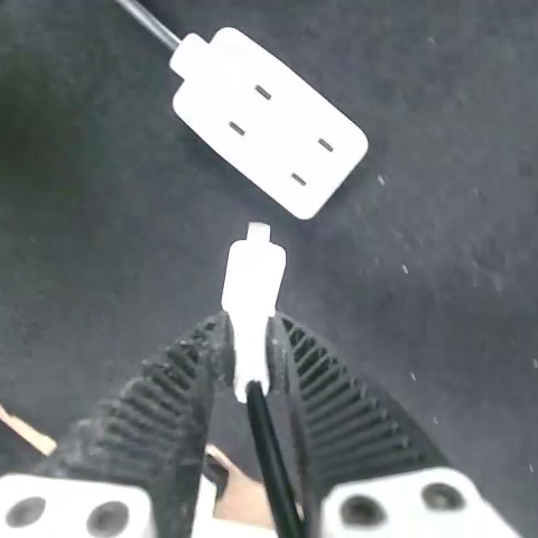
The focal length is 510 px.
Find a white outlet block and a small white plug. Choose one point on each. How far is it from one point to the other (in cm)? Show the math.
White outlet block: pixel (269, 138), depth ~ 15.4 cm
Small white plug: pixel (256, 281), depth ~ 14.3 cm
Offset across the image ~ 4.3 cm
Depth offset = 15.4 - 14.3 = 1.1 cm
Distance = sqrt(offset across the image**2 + depth offset**2) = sqrt(4.3**2 + 1.1**2) = 4.4 cm
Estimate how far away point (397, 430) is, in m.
0.091
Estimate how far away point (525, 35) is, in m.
0.149
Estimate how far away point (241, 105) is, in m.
0.151
